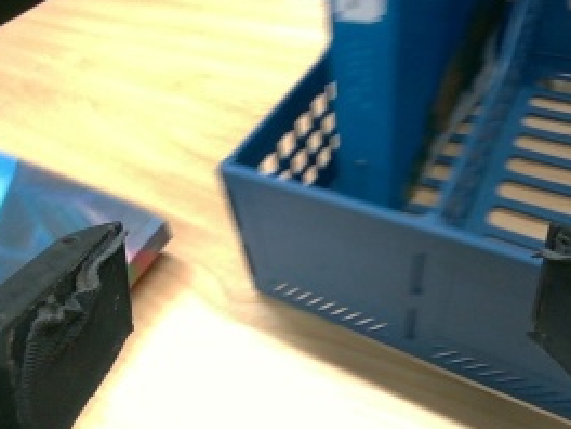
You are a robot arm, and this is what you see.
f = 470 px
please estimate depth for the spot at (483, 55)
I'd say 31.0cm.

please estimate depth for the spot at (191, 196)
I'd say 30.9cm.

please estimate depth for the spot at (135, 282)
I'd say 25.2cm.

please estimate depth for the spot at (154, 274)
I'd say 27.0cm.

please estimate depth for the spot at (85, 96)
I'd say 41.0cm.

